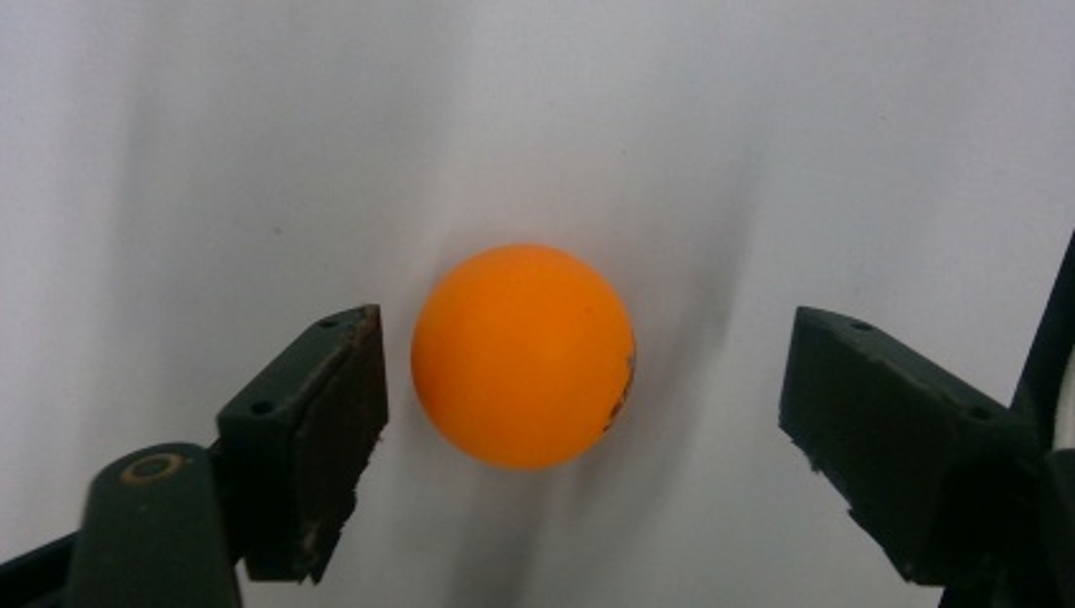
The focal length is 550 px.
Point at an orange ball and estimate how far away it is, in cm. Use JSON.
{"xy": [523, 338], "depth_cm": 8.8}
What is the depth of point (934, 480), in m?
0.064
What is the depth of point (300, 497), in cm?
6.3
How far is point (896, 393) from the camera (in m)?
0.071
